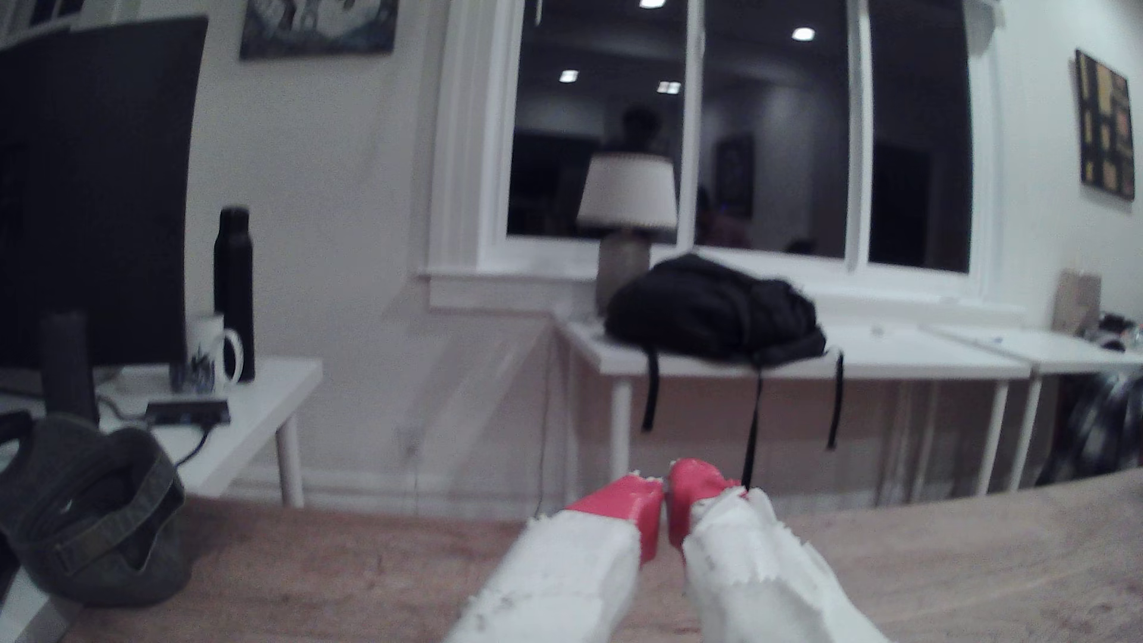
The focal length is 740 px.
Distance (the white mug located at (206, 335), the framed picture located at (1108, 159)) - 3181 millimetres
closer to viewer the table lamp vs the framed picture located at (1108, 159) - the table lamp
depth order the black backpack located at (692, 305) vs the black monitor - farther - the black backpack
